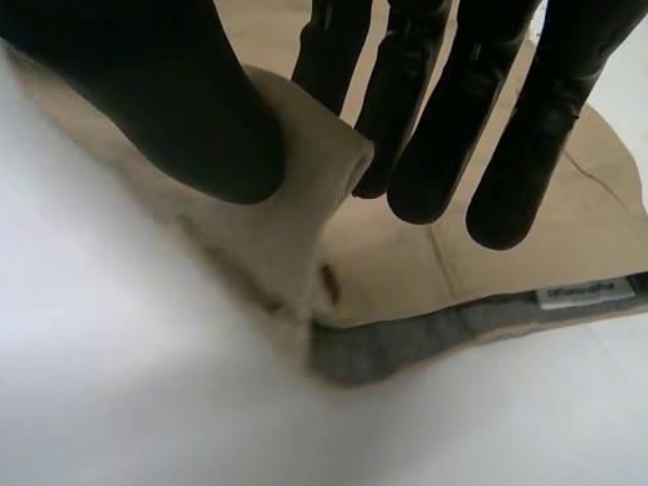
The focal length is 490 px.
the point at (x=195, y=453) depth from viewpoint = 0.197 m
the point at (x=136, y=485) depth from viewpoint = 0.188 m
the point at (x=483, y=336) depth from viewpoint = 0.253 m
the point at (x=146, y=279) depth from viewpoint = 0.229 m
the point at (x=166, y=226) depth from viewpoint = 0.245 m
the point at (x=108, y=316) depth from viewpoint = 0.218 m
